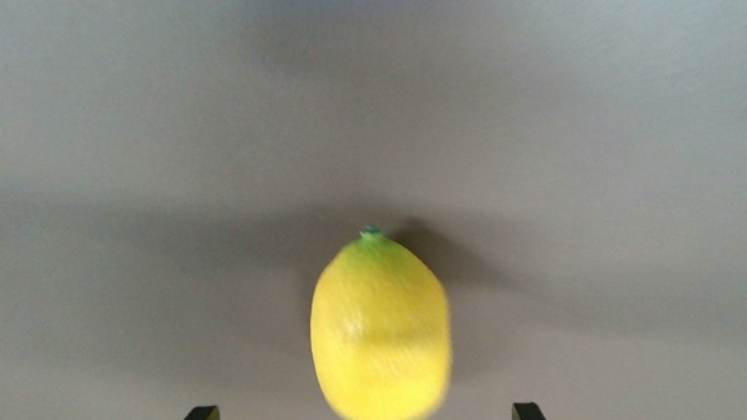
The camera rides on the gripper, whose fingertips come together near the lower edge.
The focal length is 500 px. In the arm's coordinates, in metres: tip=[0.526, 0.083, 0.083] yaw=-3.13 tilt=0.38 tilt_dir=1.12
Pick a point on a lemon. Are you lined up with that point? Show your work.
Lemon: pixel (381, 327)
Going straight down, the gripper lands at: (385, 351)
Gap right in the image ≈ -0.003 m
Gap up in the image ≈ 0.008 m
Image right, in the arm's axes = (cos(yaw), sin(yaw)) = (cos(-3.13), sin(-3.13)) = (-1.000, -0.012)
Image up, in the arm's axes = (-sin(yaw), cos(yaw)) = (0.012, -1.000)
Move = gap right × image right + gap up × image up = -0.003 × (-1.000, -0.012) + 0.008 × (0.012, -1.000) = (0.003, -0.008) m
Goal = tip + move = (0.526, 0.083) + (0.003, -0.008) = (0.529, 0.075) m
Length of the move = √(0.003² + (-0.008)²) = 0.009 m
Lined up (within 0.02 m)? 0.009 < 0.02, so yes
